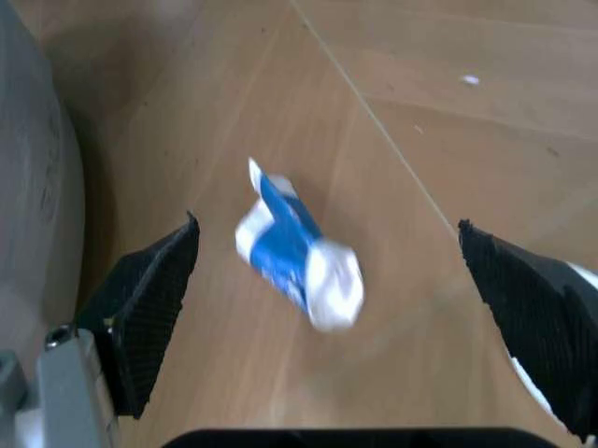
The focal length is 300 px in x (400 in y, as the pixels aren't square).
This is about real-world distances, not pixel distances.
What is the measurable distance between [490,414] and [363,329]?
10.4 centimetres

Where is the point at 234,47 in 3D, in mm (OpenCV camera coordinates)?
(-90, -199, 449)

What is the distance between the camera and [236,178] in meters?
0.343

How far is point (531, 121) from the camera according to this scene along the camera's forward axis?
0.338 m

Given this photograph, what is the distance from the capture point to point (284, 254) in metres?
0.257

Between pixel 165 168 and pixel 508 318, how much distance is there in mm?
352

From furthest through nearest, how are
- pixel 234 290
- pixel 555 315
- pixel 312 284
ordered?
pixel 234 290 → pixel 312 284 → pixel 555 315

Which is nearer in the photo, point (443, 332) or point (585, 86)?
point (443, 332)

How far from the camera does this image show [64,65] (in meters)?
0.478

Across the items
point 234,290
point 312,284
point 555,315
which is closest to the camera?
point 555,315

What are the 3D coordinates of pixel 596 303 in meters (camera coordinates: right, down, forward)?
(0.073, 0.014, 0.072)

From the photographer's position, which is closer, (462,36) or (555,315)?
(555,315)

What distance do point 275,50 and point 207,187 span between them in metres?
0.195

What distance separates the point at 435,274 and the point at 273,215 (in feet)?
0.501

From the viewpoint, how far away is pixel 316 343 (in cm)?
26.1

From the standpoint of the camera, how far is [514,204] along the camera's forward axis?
29.4 cm

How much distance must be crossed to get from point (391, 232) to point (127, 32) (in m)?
0.488

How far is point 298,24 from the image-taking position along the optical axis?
0.459 m

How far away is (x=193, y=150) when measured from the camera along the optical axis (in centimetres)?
36.6

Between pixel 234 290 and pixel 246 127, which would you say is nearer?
pixel 234 290

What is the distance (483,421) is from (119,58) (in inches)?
22.45

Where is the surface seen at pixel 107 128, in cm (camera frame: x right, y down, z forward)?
(-24.8, -9.7, 39.9)

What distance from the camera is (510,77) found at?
14.62 inches
